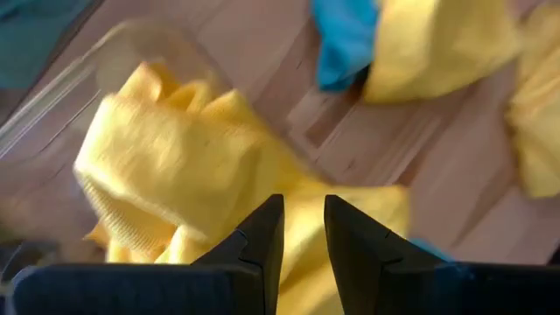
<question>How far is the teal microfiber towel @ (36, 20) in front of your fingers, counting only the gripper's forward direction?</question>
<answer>0.131m</answer>
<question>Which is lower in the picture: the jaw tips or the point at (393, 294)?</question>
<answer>the point at (393, 294)</answer>
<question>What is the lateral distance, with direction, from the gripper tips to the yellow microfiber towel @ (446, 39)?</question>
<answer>0.138m to the right</answer>
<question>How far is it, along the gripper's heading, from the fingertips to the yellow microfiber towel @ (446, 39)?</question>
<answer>0.179m</answer>
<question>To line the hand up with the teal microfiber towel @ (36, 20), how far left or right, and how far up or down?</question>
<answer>0.190m to the left, 0.081m up</answer>
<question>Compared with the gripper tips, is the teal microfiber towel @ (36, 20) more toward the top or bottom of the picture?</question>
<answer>top</answer>
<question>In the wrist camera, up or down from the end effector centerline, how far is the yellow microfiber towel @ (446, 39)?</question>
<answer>0.071m up</answer>
